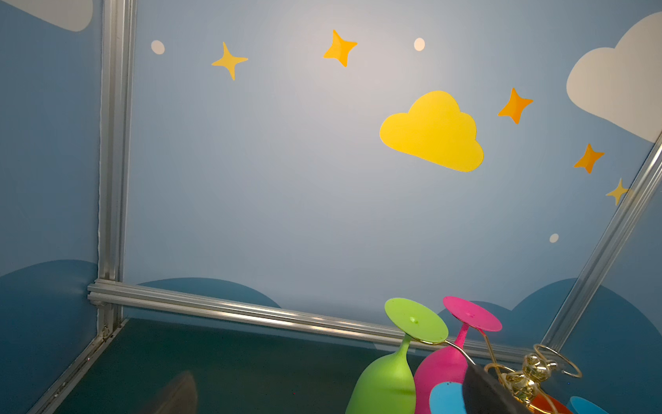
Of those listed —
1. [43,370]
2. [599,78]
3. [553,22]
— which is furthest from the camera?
[599,78]

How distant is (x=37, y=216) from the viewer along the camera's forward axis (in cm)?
38.6

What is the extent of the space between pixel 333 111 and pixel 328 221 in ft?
0.689

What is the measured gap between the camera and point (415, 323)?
29.3cm

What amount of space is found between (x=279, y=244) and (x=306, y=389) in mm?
284

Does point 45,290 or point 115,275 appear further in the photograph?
point 115,275

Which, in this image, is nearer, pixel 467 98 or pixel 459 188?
pixel 467 98

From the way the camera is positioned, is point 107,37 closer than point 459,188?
Yes

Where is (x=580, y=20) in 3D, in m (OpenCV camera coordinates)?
(0.489, -0.340, 0.564)

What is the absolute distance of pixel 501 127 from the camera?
0.597 metres

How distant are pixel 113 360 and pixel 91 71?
0.460 m

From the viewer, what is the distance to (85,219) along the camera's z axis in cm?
46.8

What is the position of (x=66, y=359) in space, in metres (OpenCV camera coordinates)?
(-0.457, 0.245, 0.432)

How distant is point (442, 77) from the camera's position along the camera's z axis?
21.63 inches

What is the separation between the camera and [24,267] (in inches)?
14.70

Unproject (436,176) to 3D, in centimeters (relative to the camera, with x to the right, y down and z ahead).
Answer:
(23.4, -5.9, 60.1)

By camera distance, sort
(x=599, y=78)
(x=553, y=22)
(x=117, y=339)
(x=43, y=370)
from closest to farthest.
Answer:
(x=43, y=370)
(x=117, y=339)
(x=553, y=22)
(x=599, y=78)

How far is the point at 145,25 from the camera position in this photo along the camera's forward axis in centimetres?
44.8

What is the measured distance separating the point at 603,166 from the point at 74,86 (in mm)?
1086

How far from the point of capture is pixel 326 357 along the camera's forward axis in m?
0.606

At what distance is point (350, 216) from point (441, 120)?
0.267 m

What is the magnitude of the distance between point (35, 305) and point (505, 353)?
1040 mm

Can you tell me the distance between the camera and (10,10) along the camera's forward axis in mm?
321
